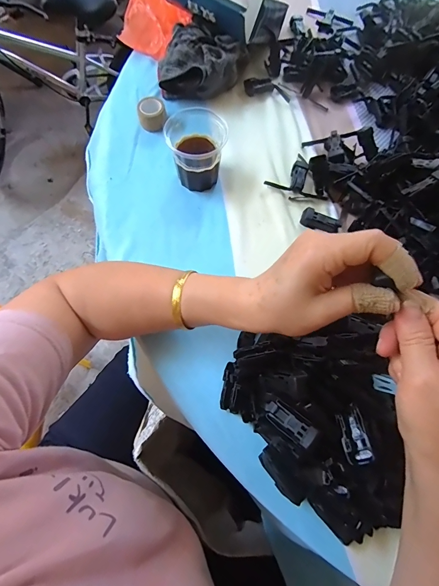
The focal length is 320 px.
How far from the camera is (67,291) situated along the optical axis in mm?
297

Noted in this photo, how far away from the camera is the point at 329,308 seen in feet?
0.703

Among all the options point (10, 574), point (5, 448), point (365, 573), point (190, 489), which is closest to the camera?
point (10, 574)

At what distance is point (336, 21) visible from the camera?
0.569 m

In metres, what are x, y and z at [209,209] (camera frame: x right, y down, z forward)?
(-0.012, -0.105, 0.404)

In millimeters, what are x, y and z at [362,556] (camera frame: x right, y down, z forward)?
(123, 228, 279)

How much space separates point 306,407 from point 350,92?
1.559 feet

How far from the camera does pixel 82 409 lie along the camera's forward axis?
0.595 metres

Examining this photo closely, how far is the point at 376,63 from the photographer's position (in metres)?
0.515

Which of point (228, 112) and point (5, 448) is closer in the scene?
point (5, 448)

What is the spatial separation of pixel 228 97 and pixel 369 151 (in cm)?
21.9

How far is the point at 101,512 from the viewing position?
236 millimetres

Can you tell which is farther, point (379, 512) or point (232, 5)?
point (232, 5)

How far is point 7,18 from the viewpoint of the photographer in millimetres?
2002

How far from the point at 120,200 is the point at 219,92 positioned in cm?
22.7

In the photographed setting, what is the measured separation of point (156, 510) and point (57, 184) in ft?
5.156

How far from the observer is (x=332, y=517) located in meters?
0.270

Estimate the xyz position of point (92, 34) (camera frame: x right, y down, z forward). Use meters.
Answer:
(-0.470, -0.958, 1.194)

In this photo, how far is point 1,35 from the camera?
1116mm

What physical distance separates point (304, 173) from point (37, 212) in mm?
1347

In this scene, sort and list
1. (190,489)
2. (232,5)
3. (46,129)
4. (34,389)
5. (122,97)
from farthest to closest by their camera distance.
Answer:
(46,129) > (190,489) > (122,97) > (232,5) > (34,389)

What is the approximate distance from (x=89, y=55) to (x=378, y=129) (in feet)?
4.245

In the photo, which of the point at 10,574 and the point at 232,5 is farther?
the point at 232,5
